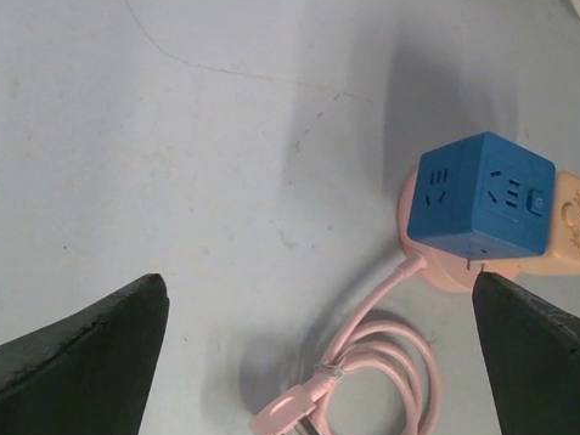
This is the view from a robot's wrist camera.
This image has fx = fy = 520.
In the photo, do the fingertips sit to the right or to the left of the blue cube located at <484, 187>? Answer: Left.
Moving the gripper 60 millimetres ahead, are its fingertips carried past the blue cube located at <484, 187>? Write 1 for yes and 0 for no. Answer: 0
